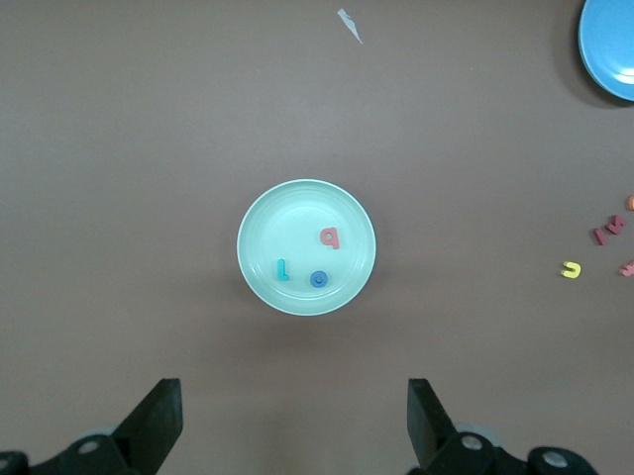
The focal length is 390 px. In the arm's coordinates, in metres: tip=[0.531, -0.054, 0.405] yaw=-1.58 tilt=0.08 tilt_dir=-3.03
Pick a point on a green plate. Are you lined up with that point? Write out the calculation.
Green plate: pixel (307, 241)
Where the gripper would land: (310, 236)
Error right in the picture ≈ -0.004 m
Error up in the picture ≈ -0.007 m
Picture right, in the arm's axes = (cos(yaw), sin(yaw)) = (cos(-1.58), sin(-1.58)) = (-0.009, -1.000)
Picture up, in the arm's axes = (-sin(yaw), cos(yaw)) = (1.000, -0.009)
Move = error right · picture right + error up · picture up = -0.004 · (-0.009, -1.000) + (-0.007) · (1.000, -0.009) = (-0.007, 0.004) m
New position = tip + move = (0.531, -0.054) + (-0.007, 0.004) = (0.524, -0.050) m
Length of the move = √((-0.007)² + 0.004²) = 0.008 m
Lined up (within 0.02 m)? 0.008 < 0.02, so yes
